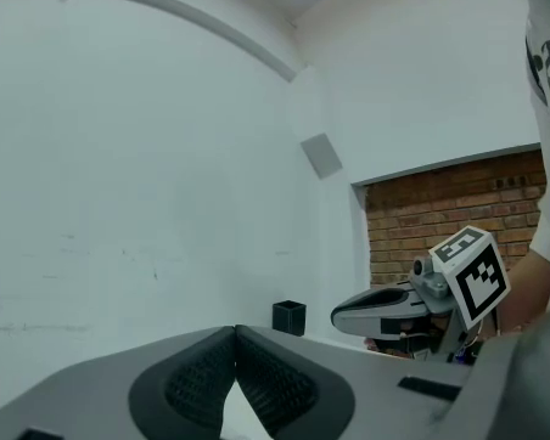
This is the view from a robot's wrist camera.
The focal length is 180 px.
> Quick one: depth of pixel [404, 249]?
98.5 centimeters
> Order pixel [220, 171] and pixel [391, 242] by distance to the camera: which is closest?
Pixel [220, 171]
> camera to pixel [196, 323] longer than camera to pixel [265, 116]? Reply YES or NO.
NO
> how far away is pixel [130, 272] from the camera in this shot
35.0 centimeters
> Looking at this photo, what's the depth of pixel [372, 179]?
99.8 centimeters
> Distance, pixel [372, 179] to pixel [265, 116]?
65.7 centimeters
